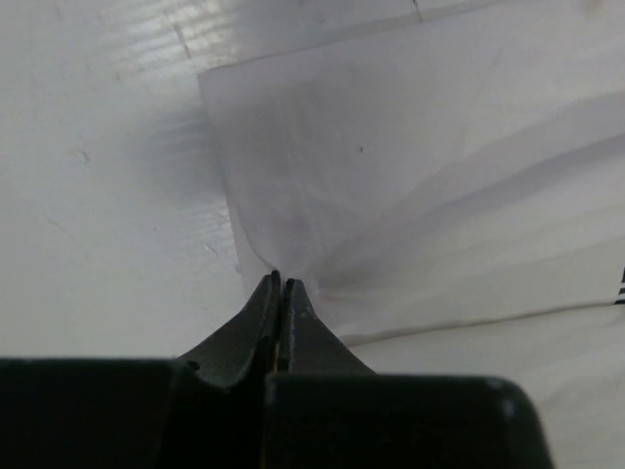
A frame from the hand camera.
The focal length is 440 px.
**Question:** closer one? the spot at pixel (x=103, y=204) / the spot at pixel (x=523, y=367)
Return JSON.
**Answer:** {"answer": "spot at pixel (x=103, y=204)"}

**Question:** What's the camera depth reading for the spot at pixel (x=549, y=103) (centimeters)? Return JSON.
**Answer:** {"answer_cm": 18.1}

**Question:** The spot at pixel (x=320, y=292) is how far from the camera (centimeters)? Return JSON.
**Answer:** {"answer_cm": 21.3}

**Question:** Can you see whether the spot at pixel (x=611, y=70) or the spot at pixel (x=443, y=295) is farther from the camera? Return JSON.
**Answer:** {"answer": "spot at pixel (x=443, y=295)"}

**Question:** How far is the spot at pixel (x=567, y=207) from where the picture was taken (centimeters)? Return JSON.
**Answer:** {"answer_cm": 20.3}

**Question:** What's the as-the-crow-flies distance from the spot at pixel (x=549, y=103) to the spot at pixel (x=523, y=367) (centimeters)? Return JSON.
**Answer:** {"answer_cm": 14.9}

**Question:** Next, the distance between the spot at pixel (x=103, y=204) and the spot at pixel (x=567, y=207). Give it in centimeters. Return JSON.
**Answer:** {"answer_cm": 20.8}

